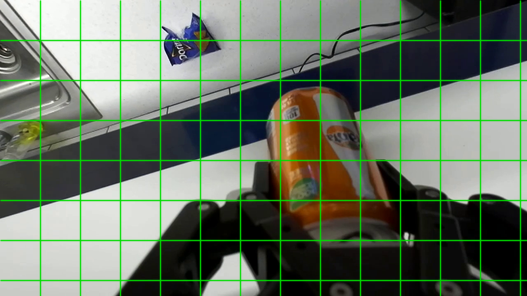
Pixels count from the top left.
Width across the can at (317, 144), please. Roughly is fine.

about 5cm

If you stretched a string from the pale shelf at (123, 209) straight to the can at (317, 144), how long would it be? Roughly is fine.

about 18cm

